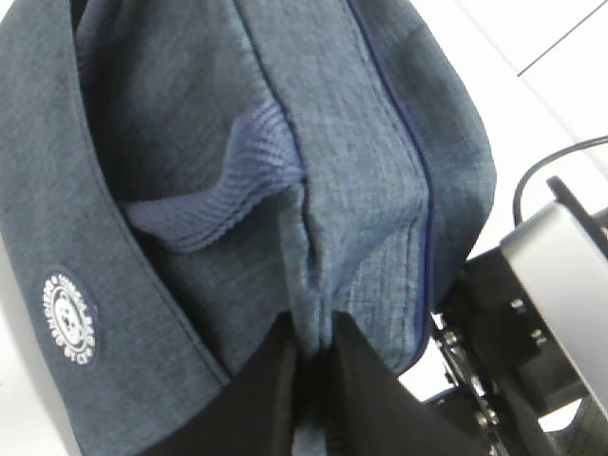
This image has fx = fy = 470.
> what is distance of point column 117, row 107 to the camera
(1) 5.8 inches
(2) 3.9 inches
(1)
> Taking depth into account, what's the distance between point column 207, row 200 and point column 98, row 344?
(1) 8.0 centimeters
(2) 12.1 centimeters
(1)
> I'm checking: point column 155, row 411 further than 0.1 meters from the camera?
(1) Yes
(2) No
(1)
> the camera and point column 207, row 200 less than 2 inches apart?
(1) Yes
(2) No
(2)
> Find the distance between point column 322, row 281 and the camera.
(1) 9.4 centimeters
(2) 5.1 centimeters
(1)
